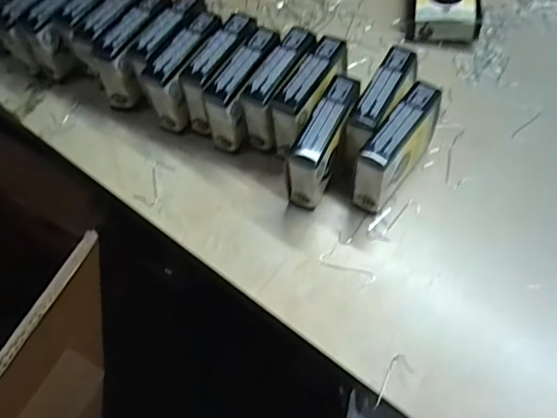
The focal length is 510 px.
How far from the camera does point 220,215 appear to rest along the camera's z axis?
34.4cm

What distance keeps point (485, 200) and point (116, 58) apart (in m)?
0.272

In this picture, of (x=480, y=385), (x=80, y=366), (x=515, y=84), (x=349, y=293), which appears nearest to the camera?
(x=480, y=385)

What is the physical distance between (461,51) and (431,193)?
5.47 inches

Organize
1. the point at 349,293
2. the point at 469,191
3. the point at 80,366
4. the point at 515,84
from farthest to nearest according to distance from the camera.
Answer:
the point at 80,366 → the point at 515,84 → the point at 469,191 → the point at 349,293

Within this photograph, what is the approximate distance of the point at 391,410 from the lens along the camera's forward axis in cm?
28.3

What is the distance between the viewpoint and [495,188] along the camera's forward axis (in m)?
0.349

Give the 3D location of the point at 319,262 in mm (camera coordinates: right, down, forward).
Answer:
(26, 34, 328)

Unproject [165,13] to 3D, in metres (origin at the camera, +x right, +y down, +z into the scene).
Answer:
(-0.082, -0.142, 0.369)

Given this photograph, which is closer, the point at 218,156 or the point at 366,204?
the point at 366,204

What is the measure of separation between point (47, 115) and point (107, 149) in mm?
64

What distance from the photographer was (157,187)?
0.360 m

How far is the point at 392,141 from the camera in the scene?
30.2 centimetres

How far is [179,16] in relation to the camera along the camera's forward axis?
0.367 metres

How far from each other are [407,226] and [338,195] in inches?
1.99

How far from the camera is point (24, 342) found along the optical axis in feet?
1.164

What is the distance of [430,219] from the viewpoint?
1.112 feet

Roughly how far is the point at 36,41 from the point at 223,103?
0.535ft

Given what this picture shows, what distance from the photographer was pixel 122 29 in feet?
1.182

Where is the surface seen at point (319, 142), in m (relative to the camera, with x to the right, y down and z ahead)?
(0.025, -0.040, 0.309)

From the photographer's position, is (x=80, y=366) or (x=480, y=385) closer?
(x=480, y=385)

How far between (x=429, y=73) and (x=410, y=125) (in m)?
0.119

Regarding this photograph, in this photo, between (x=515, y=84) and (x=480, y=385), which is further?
(x=515, y=84)
